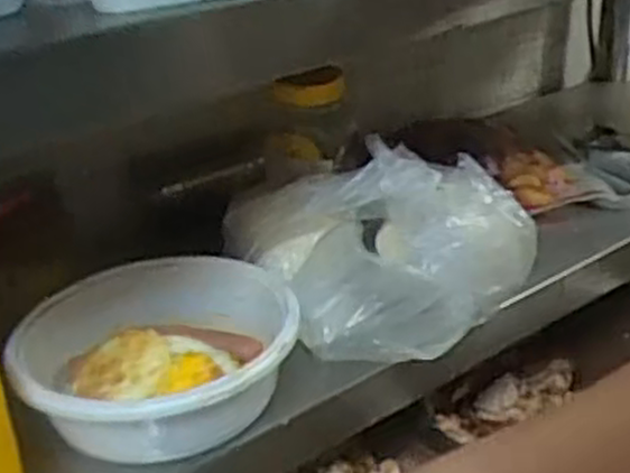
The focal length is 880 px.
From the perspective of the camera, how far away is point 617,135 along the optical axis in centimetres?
91.5

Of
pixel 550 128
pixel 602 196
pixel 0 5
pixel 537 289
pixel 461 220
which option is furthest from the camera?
pixel 550 128

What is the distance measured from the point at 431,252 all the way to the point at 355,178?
0.079 metres

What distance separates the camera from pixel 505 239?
59.4 centimetres

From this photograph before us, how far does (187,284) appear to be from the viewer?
61.0 centimetres

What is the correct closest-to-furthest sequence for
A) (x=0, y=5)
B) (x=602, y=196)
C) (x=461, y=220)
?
1. (x=0, y=5)
2. (x=461, y=220)
3. (x=602, y=196)

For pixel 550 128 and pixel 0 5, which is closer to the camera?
pixel 0 5

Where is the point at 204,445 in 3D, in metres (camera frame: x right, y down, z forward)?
(-0.063, 0.120, 0.508)

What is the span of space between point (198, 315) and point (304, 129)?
19.6 centimetres

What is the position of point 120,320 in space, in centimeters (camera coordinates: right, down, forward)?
(-13.1, 5.6, 59.6)

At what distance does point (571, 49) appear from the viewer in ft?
3.676

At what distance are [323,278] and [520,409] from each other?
0.322 metres

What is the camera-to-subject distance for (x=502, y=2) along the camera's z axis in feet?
1.755

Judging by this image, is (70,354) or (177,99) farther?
(177,99)

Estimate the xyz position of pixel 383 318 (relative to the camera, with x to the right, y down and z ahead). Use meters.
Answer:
(0.043, 0.051, 0.548)

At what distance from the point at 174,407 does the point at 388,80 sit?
56.9 cm

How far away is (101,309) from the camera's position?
1.943ft

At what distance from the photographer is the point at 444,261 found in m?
0.549

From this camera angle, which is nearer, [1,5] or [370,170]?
[1,5]

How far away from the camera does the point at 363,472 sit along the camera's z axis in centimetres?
69.1

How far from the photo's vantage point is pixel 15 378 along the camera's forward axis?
48.7 cm

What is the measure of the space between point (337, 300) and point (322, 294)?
11 mm

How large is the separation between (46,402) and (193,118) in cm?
37.7
